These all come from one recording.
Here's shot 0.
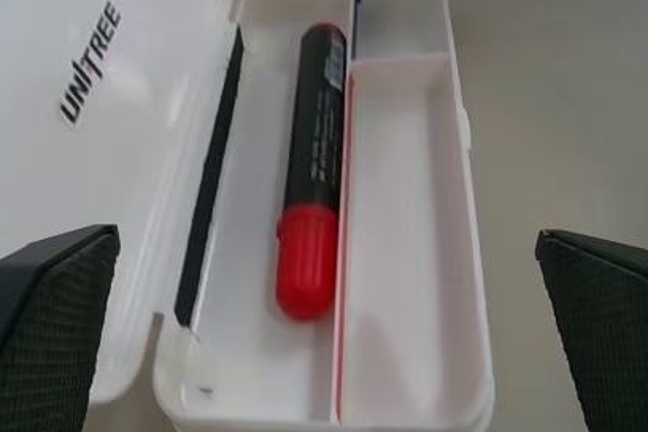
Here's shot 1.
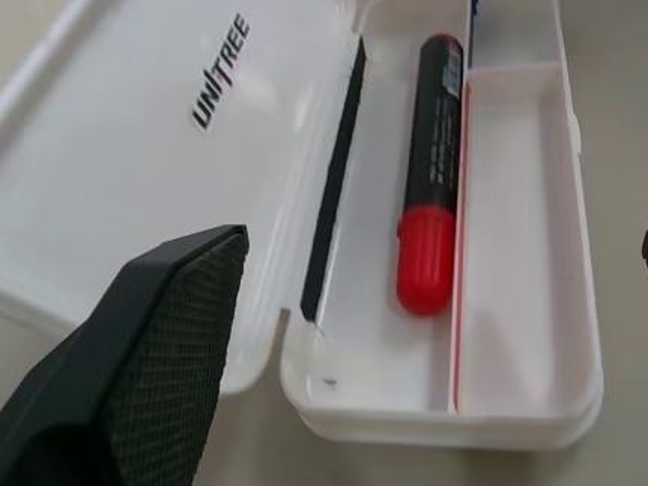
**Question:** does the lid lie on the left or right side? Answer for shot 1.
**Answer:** left

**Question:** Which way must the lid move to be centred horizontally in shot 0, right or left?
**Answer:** right

